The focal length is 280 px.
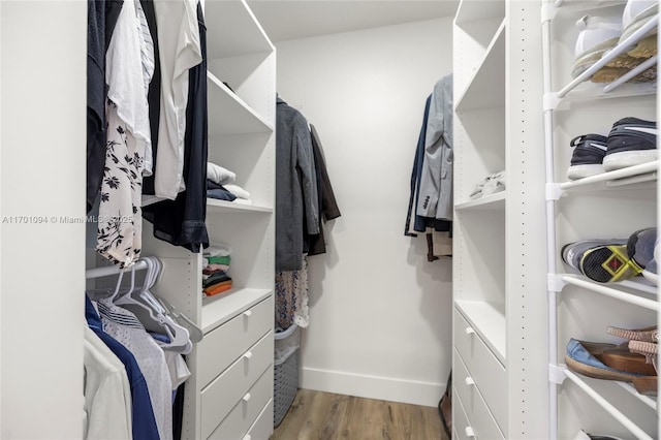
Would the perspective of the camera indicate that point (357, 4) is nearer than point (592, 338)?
No

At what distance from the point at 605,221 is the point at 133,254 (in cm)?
111

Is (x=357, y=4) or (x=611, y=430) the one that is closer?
(x=611, y=430)

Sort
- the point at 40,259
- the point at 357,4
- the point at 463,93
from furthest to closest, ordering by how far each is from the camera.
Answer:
the point at 357,4 → the point at 463,93 → the point at 40,259

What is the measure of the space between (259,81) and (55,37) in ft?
4.00

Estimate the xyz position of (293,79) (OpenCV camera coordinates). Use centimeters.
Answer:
(-25, -97, 194)

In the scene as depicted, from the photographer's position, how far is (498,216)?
4.11ft

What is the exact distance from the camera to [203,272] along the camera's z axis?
1266 millimetres

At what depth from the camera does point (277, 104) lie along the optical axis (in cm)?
159

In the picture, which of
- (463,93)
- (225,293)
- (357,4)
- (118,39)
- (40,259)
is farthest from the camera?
(357,4)

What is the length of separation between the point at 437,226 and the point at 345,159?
749 millimetres

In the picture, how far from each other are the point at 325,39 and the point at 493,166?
1.38 metres

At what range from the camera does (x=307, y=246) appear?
64.9 inches

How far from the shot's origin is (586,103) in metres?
0.69

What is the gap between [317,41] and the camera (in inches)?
74.9

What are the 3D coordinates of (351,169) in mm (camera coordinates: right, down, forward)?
(139, -328, 1854)

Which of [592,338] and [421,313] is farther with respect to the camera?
[421,313]

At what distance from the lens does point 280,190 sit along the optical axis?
1.52m

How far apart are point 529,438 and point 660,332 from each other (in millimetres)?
545

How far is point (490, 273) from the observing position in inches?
49.3

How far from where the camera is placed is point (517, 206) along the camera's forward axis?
28.4 inches

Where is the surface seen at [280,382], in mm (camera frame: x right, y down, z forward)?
(-275, 894, 1556)

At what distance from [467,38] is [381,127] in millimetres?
654
